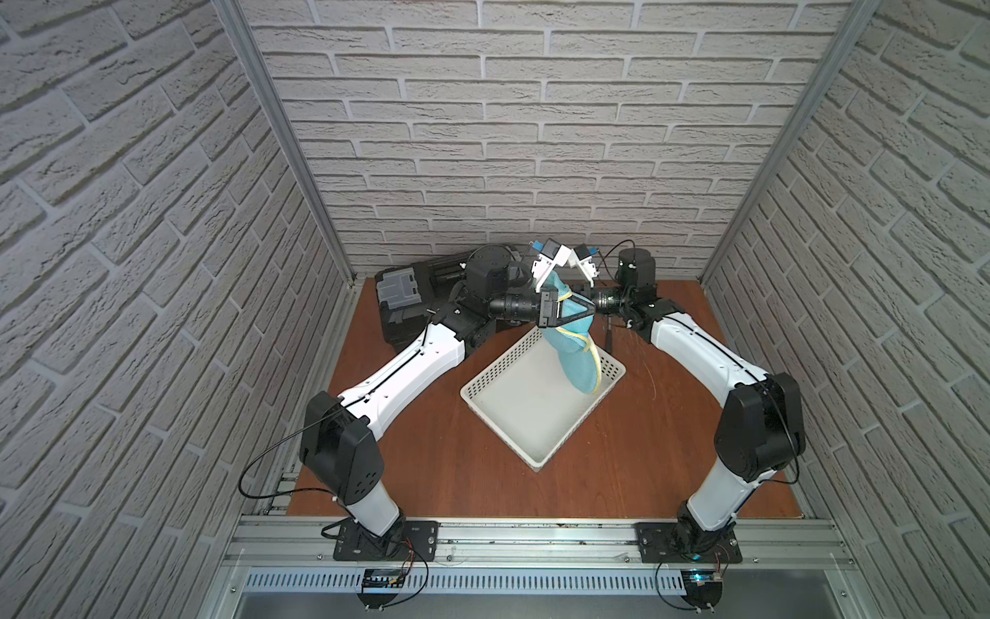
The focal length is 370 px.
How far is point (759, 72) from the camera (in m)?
0.806
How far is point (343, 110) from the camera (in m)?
0.867
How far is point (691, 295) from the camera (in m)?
1.201
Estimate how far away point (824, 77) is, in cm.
78.2
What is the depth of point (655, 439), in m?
0.901
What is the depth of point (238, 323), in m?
0.756
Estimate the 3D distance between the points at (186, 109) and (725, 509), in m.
1.091
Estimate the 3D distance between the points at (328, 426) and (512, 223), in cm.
79.1
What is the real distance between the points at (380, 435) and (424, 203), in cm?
75.6
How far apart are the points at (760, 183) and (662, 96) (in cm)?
36.6
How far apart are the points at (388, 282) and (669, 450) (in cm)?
80.5
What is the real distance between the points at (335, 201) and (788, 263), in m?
1.185
